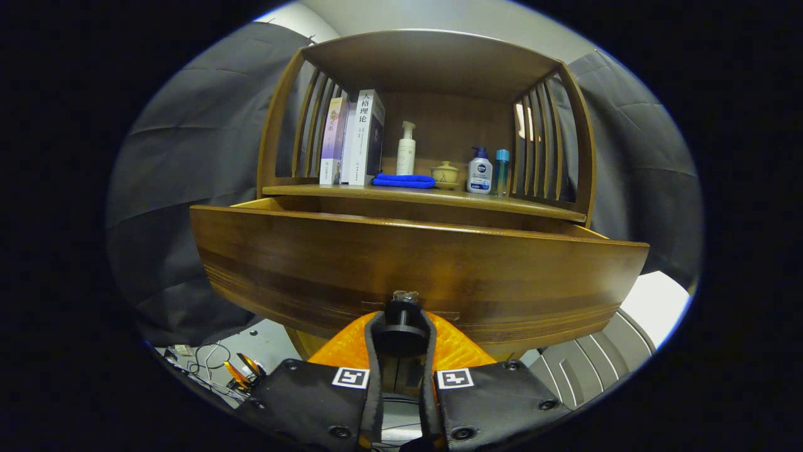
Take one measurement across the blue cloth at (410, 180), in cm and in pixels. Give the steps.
Physical span ~ 13.6 cm
Edge pixels: (373, 179), (435, 182)
Span in pixels = sqrt((435 - 373)**2 + (182 - 179)**2) = 62 px
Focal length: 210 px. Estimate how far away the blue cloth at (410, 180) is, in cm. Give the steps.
Depth = focal length * physical span / span in pixels = 210 * 13.6 / 62 = 46.1 cm
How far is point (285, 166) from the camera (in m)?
0.73
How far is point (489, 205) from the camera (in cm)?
25.5
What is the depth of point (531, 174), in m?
0.43
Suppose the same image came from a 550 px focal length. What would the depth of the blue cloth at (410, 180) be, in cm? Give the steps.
Depth = focal length * physical span / span in pixels = 550 * 13.6 / 62 = 120.6 cm
